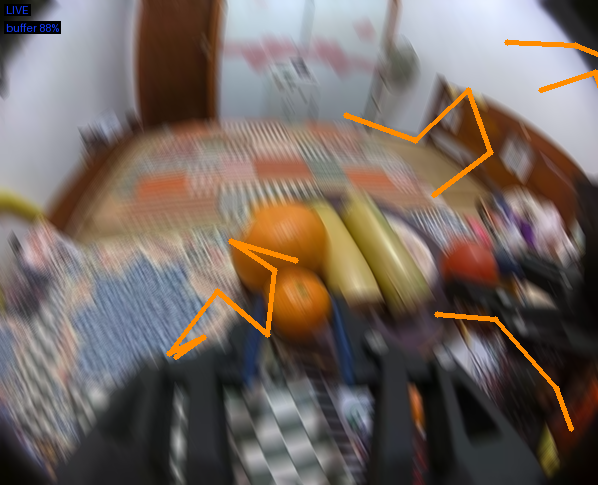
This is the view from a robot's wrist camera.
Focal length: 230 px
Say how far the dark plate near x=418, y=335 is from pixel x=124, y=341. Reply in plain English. 22.5 centimeters or so.
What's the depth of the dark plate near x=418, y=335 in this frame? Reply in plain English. Estimated at 14.3 centimeters.
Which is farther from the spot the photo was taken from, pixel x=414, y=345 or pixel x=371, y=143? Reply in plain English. Farther: pixel x=371, y=143
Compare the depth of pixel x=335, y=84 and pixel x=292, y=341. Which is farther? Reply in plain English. Pixel x=335, y=84 is deeper.
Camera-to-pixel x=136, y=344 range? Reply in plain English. I'd say 12.9 centimeters.
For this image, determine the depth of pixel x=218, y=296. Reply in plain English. Around 17.4 centimeters.
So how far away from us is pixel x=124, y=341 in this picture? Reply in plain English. Around 12.7 centimeters.
